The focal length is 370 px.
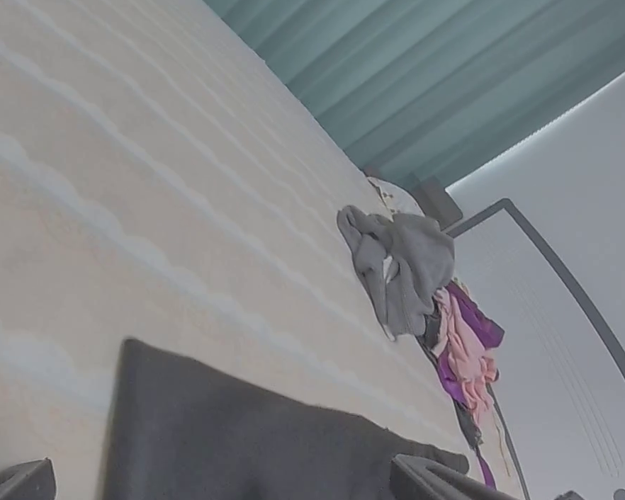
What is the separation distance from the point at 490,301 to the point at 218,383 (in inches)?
54.53

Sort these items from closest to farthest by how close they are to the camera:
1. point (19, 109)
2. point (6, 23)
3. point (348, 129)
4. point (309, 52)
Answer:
point (19, 109) → point (6, 23) → point (309, 52) → point (348, 129)

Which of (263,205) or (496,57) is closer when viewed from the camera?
(263,205)

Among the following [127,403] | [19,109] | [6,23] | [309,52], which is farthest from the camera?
[309,52]

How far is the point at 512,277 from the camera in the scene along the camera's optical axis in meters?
1.340

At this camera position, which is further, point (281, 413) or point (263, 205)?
point (263, 205)

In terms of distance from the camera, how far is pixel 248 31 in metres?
1.334

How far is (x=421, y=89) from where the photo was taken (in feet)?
5.173

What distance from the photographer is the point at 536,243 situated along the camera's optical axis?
1.369m

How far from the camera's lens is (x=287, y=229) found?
356 mm

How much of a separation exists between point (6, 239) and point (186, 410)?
9.4cm

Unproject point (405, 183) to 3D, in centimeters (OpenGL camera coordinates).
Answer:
(47.6, 33.8, -189.5)

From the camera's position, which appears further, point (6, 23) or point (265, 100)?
point (265, 100)

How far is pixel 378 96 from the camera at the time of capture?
1.580 m

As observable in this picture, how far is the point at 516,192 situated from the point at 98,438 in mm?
1820

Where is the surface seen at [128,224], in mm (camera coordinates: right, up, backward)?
(-90, 14, -167)

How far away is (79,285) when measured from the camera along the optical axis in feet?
0.404

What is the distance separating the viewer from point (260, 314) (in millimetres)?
230

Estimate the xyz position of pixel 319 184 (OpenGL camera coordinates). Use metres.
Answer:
(0.012, 0.106, -0.607)

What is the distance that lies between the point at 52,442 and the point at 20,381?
0.022 metres

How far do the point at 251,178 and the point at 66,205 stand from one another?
0.226 metres

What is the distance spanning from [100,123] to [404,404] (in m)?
0.387

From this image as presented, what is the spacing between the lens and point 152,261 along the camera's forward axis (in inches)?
6.63
